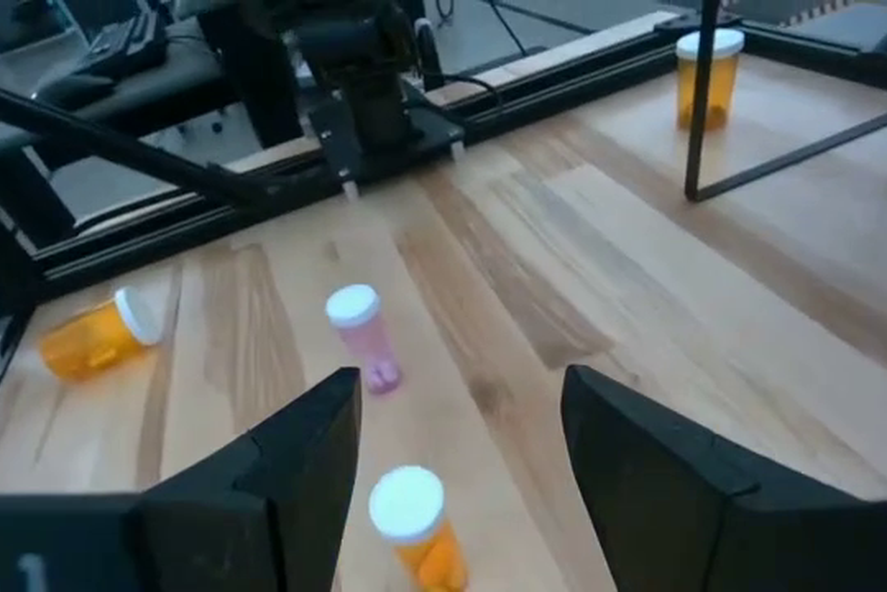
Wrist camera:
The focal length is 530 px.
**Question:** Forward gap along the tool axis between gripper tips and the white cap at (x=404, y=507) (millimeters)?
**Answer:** Close to 48mm.

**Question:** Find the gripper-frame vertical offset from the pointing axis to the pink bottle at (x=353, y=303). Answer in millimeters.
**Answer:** Move the gripper 41mm down.

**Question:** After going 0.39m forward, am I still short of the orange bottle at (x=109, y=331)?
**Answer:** No.

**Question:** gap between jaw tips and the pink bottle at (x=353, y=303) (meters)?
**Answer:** That's about 0.167m.

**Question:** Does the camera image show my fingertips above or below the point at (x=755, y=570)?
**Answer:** The fingertips appear above the point at (x=755, y=570) in the camera image.

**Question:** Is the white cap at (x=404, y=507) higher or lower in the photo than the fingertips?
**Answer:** In the photo, the white cap at (x=404, y=507) appears lower than the fingertips.

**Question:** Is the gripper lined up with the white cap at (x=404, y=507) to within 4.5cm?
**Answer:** No.

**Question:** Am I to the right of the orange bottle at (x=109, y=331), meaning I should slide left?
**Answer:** Yes.

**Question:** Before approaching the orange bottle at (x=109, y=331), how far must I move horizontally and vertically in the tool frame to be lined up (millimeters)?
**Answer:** You'd move 225mm left and 96mm down.

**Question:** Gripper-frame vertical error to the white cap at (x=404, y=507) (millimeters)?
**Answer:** The gripper should go 74mm down.

